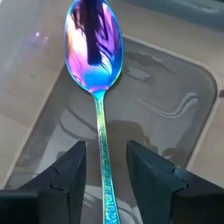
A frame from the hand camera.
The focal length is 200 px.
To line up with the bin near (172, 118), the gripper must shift right.
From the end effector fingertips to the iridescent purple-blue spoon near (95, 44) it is 0.07 metres.
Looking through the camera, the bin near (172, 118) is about 0.15 metres away.
